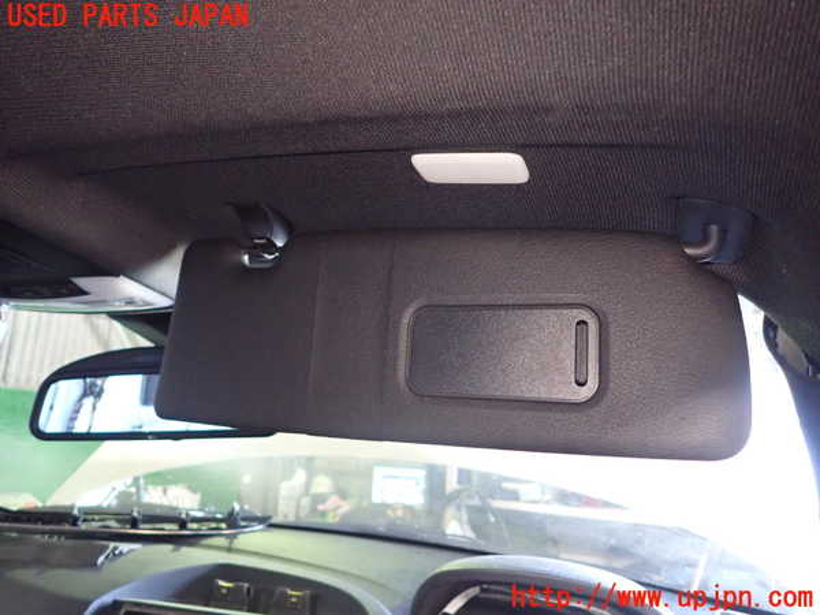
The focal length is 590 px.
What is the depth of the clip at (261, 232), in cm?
48.5
